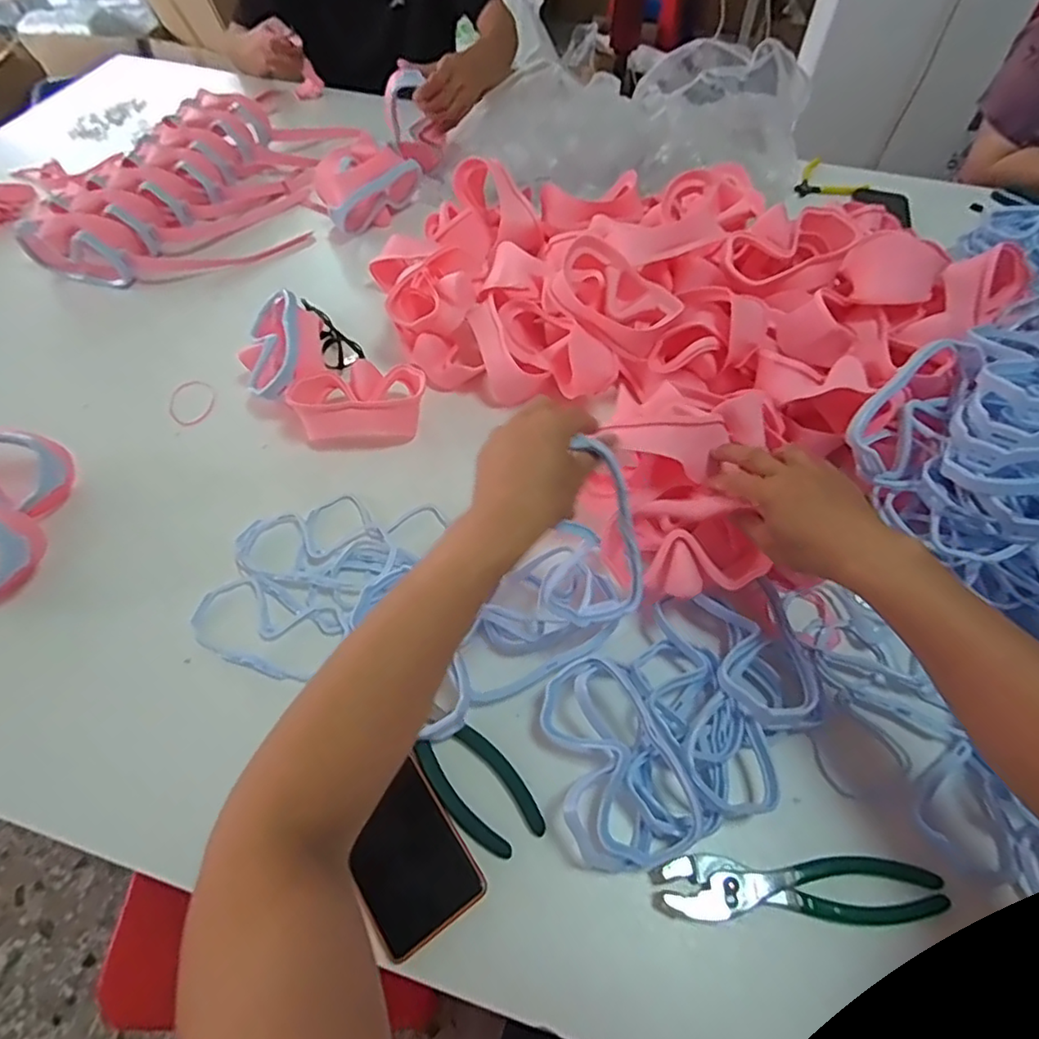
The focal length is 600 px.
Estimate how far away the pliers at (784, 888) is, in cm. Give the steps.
Opposite edges: (655, 892), (947, 896)
Actual size across the line of sight ≈ 20.6 cm
Size in pixels = √((947 - 655)² + (896 - 892)²) = 292 px
Distance from the camera = focal length × actual size / size in pixels = 600 × 20.6 / 292 = 42.3 cm
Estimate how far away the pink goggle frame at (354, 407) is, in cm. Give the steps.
Opposite edges: (284, 399), (423, 397)
Actual size across the line of sight ≈ 15.1 cm
Size in pixels = √((423 - 284)² + (399 - 397)²) = 139 px
Distance from the camera = focal length × actual size / size in pixels = 600 × 15.1 / 139 = 65.2 cm
